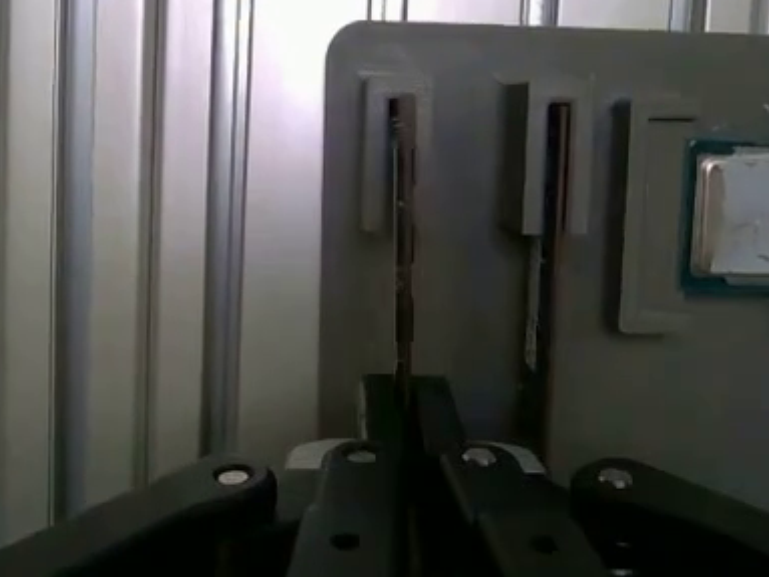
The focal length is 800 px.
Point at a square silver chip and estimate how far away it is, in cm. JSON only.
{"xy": [759, 196], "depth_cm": 18.9}
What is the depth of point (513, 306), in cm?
20.0
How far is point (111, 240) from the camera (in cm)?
20.5
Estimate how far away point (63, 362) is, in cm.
20.7
